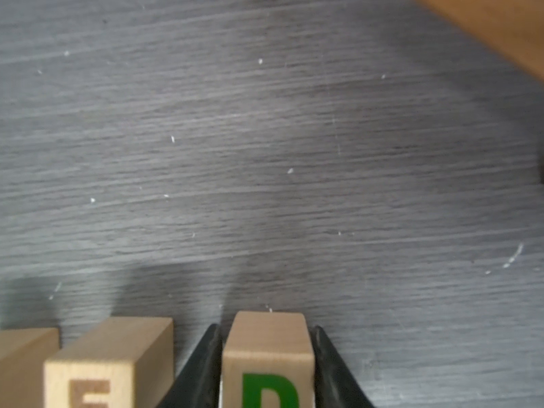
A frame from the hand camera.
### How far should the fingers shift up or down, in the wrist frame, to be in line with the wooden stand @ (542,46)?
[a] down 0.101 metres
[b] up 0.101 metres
[b]

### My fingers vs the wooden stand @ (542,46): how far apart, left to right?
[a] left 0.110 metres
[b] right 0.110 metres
[b]

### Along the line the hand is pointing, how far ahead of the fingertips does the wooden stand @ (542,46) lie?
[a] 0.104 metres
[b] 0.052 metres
[b]

